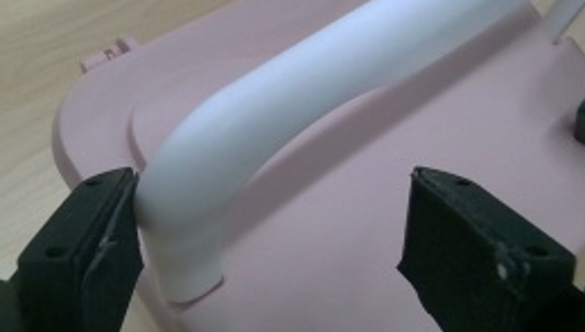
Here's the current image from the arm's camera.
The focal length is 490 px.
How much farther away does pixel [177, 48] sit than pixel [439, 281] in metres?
0.072m
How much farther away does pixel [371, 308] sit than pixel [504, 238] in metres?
0.076m
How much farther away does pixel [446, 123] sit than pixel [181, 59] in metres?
0.028m
